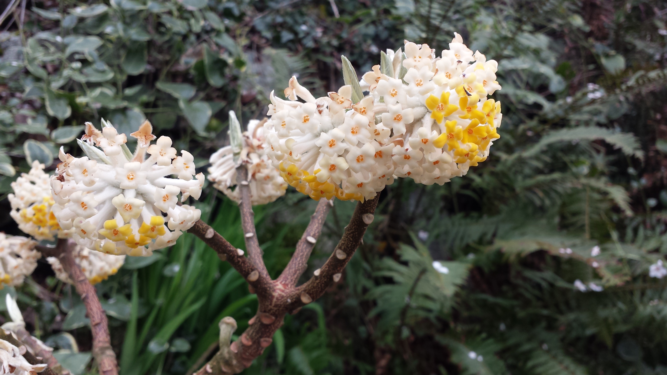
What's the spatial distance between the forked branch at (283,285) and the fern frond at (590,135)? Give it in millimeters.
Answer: I'd say 341 millimeters.
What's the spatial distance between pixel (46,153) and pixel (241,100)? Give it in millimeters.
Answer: I'd say 202 millimeters.
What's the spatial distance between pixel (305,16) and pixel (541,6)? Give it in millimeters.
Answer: I'd say 263 millimeters.
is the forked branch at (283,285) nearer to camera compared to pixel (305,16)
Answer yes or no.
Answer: Yes.
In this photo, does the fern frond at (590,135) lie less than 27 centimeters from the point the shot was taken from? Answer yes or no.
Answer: No.
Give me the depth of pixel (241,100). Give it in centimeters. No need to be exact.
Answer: About 47 centimeters from the camera.
